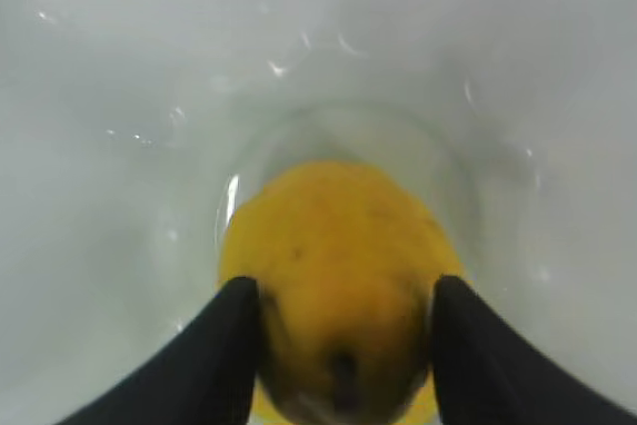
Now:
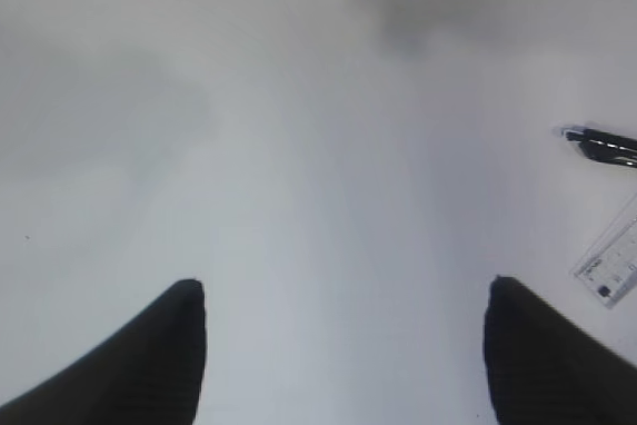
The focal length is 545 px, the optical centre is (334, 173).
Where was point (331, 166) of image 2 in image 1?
out of view
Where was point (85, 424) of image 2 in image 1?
on the gripper
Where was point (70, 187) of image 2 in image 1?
out of view
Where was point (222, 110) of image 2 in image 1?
out of view
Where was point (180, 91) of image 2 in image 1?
out of view
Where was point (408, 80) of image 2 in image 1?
out of view
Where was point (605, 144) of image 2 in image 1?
out of view
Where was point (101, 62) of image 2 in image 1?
out of view
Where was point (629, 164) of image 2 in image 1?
out of view
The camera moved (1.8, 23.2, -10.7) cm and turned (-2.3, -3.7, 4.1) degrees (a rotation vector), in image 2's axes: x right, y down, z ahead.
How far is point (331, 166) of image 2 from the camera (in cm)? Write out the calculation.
In image 1: out of view, so can't triangulate
Estimated depth ≈ 30.2 cm
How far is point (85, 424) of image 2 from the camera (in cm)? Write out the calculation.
In image 1: it moves with the camera, so can't triangulate
Estimated depth ≈ 6.9 cm
